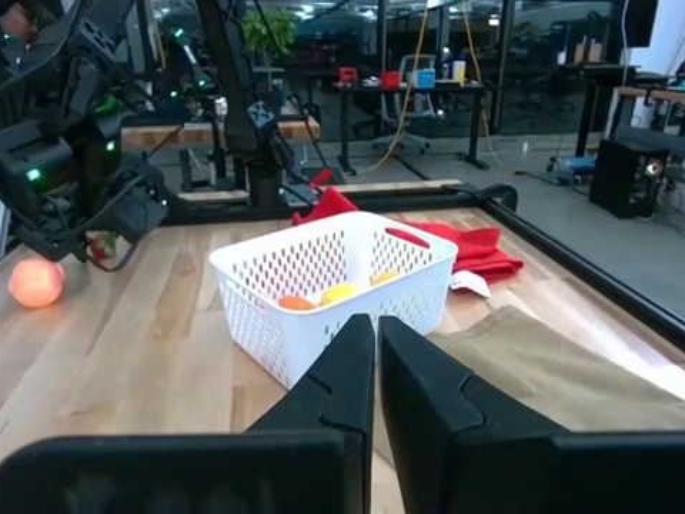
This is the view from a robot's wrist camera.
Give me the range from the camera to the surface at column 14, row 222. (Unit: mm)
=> ~498 millimeters.
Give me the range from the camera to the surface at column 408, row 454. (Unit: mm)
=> ~77 millimeters.
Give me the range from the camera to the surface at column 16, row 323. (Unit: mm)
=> ~471 millimeters.
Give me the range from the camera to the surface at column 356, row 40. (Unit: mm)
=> ~3706 millimeters.
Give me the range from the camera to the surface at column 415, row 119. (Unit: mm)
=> ~4259 millimeters.
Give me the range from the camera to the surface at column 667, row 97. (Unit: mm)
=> ~2830 millimeters.
